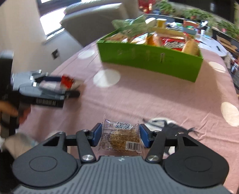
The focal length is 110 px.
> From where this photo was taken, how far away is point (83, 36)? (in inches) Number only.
29.6
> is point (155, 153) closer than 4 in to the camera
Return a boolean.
True
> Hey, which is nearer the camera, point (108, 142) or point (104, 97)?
point (108, 142)
